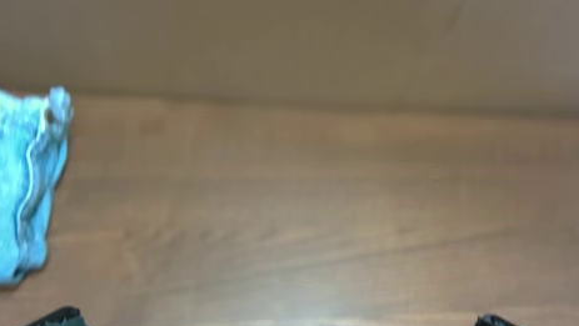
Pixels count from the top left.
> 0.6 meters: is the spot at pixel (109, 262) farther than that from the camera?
no
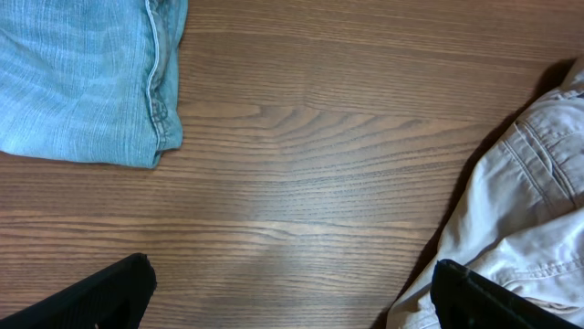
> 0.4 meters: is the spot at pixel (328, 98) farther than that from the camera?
no
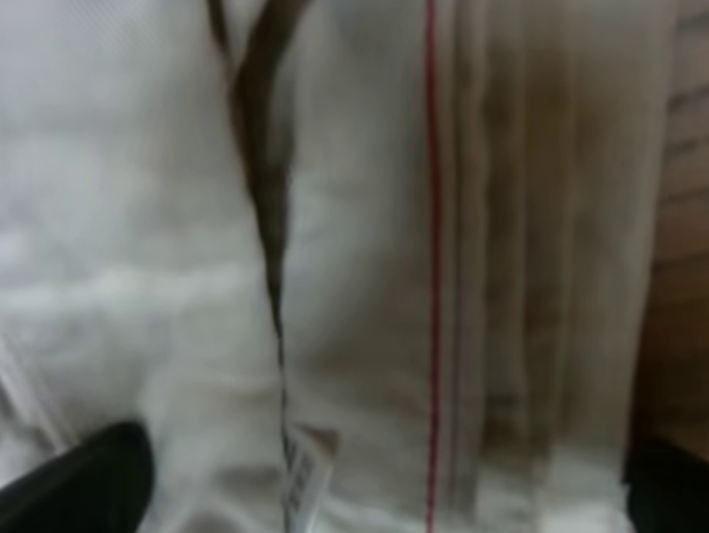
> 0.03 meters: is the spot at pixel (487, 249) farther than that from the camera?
yes
